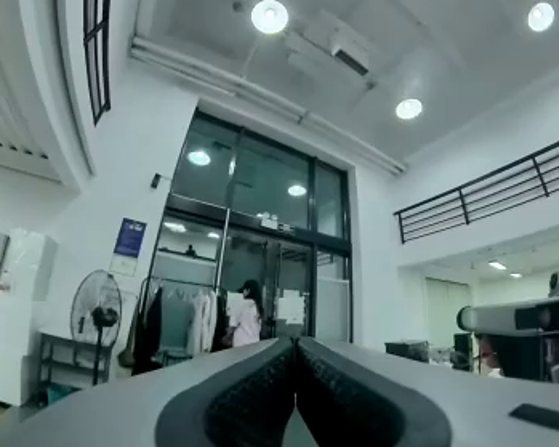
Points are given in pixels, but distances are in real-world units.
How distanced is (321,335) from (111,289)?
359.4cm

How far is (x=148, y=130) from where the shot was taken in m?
3.402

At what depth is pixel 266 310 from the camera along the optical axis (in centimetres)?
394.2

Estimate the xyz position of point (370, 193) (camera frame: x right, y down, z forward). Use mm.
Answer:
(2270, -764, 5752)

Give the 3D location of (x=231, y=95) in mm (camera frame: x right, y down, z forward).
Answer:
(-902, -2361, 4133)

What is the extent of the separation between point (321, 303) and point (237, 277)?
1.756 metres

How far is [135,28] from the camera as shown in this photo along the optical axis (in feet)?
9.874

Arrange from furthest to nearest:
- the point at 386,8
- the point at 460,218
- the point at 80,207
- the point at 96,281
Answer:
the point at 460,218
the point at 386,8
the point at 80,207
the point at 96,281

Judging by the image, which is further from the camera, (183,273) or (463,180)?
(463,180)

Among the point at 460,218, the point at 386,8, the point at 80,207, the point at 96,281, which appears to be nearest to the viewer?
the point at 96,281

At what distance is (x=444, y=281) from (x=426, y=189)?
3.466m

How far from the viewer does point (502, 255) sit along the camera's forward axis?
4364 mm

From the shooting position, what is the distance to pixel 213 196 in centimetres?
407.8

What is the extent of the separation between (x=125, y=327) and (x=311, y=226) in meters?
3.717

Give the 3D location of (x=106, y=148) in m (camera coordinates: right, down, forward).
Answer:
(-2.481, -1.071, 3.003)

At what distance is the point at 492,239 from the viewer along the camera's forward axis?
382.0cm

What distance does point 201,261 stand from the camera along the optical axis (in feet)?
11.891

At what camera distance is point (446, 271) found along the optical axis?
6.407 m

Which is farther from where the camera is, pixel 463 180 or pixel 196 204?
pixel 463 180

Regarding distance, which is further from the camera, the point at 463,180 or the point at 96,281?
the point at 463,180

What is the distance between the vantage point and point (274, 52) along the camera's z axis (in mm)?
4288

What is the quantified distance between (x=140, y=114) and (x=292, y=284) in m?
3.873

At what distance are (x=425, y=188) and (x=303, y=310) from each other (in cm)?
430.3
